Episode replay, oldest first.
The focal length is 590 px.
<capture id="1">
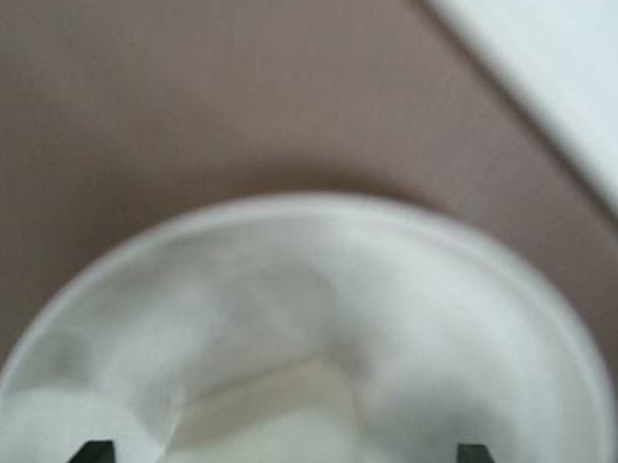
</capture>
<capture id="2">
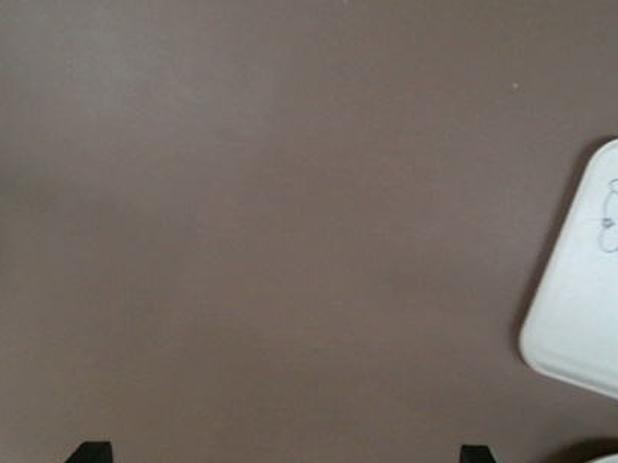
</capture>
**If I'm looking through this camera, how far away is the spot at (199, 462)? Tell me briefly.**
It's about 21.5 in away.

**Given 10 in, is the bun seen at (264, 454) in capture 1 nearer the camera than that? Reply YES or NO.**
YES.

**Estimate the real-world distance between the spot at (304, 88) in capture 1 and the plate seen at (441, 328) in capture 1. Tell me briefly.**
Close to 3.3 in.

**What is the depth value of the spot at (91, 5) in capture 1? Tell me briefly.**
Close to 6.3 in.

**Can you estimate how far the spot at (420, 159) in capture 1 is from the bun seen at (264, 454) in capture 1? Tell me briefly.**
Around 3.9 in.

